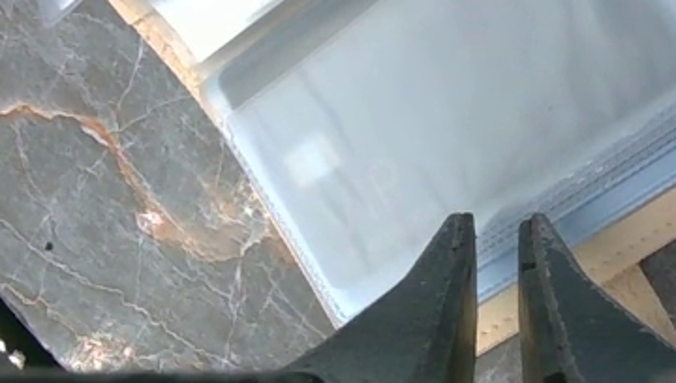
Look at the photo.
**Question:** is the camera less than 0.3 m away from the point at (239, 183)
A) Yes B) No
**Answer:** A

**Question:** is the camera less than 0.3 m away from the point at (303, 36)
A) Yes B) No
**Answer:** A

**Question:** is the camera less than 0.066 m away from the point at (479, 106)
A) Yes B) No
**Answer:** B

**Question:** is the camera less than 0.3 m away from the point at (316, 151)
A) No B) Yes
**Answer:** B

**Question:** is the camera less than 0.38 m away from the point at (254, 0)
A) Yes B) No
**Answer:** A

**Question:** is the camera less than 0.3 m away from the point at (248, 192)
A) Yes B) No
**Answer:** A

